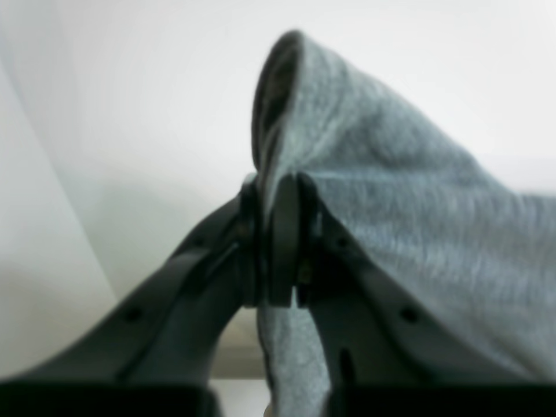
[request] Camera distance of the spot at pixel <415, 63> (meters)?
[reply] The depth is 0.411m.
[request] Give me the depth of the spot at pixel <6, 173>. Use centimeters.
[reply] About 47.7cm from the camera.
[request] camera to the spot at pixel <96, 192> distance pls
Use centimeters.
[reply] That's 56.0cm.
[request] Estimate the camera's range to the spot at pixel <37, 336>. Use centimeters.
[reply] The depth is 52.4cm.
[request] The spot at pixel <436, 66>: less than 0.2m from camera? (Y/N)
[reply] N
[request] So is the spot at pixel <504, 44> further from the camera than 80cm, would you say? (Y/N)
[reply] N
